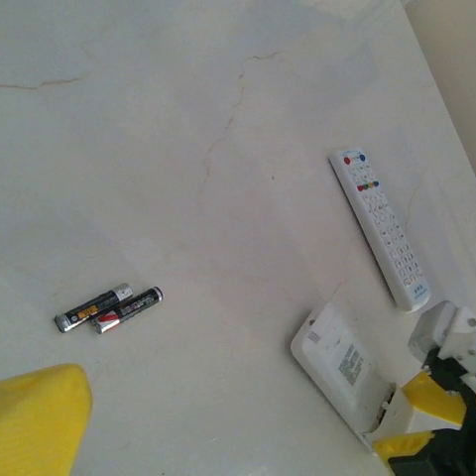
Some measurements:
For alignment with the battery at (65, 321), is a left correction of the hand required?
yes
How far from the tips of my gripper is the white remote at (403, 273)?
324 millimeters.
